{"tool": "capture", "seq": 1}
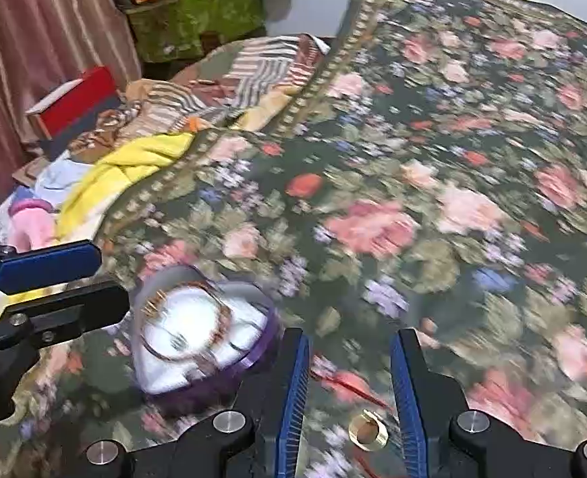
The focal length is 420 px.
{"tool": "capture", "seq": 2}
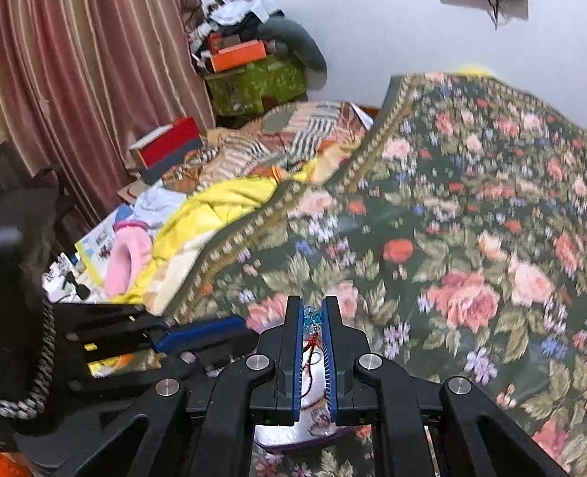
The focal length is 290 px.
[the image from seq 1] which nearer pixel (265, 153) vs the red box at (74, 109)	pixel (265, 153)
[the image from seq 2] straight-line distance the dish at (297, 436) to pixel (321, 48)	177 centimetres
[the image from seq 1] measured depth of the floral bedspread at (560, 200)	34 centimetres
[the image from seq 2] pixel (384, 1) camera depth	101 centimetres
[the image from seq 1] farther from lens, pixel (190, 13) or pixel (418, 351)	pixel (190, 13)
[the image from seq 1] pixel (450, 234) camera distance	28 centimetres
